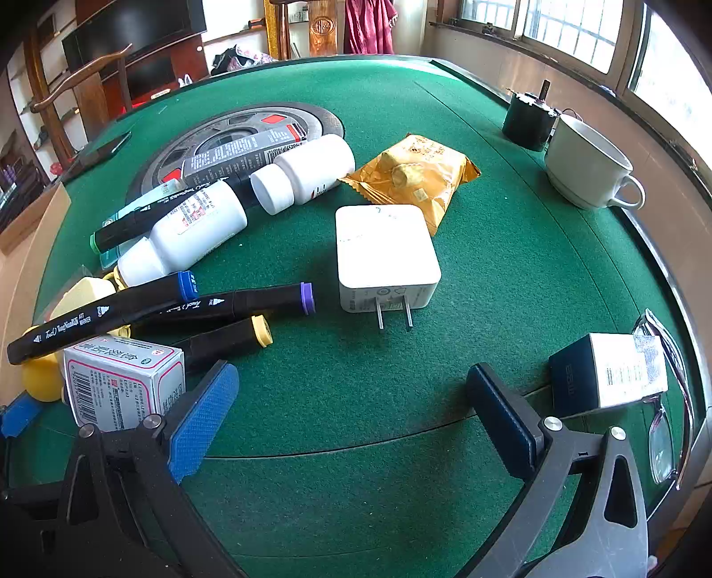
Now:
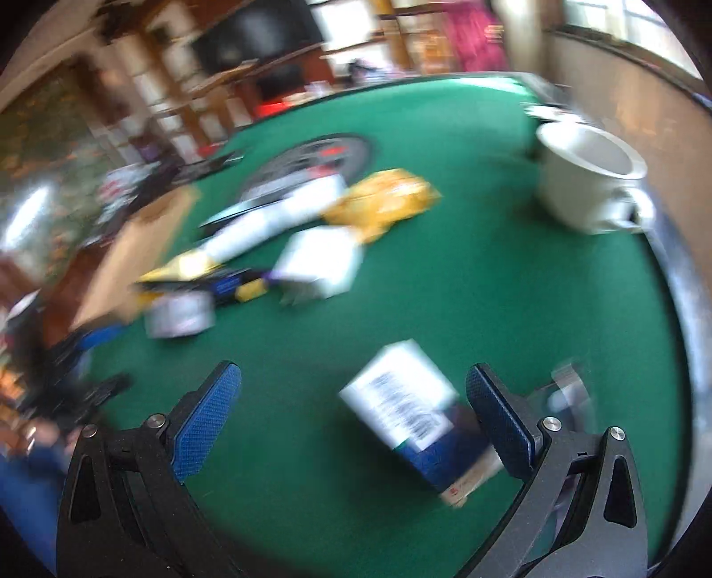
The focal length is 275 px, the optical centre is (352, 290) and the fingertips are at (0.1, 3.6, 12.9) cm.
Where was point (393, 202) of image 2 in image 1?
[447, 173]
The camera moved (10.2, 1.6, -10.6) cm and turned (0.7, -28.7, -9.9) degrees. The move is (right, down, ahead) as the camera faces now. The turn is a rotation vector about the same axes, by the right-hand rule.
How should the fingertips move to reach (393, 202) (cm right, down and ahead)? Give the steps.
Match in image 1: (447, 173)
Lens distortion: large, but it mostly cancels out here
Without the rotation = (447, 173) rotated by (-0.7, 28.7, 9.9) degrees = (685, 168)
Shift in x = 685 - 393 = 292 px
Pixels from centre = 685 - 352 = 333 px
Depth = (focal length * move right - pixels from centre * move ahead) / shift = (275 * 10.2 - 333 * (-10.6)) / 292 = (2805 - (-3529.8)) / 292 = 6334.8 / 292 = 21.7 cm
Right of the camera ~ 3.4 cm
Down from the camera ~ -7.2 cm
From the fingertips = (right, down, depth) - fingertips = (3.4, -7.2, 21.7) - (0.1, 3.6, 12.9) = (3.3, -10.8, 8.8) cm
Between the fingers? no
